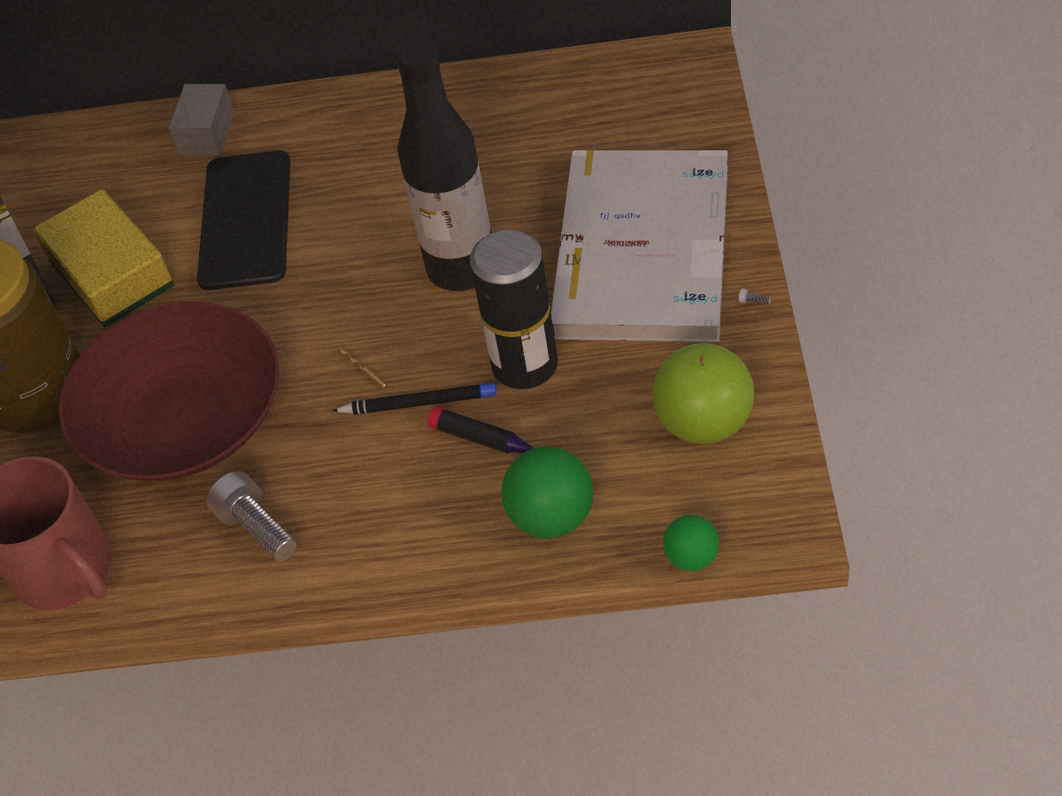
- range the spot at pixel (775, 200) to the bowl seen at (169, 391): 130 cm
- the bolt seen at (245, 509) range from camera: 118 cm
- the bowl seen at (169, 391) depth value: 129 cm
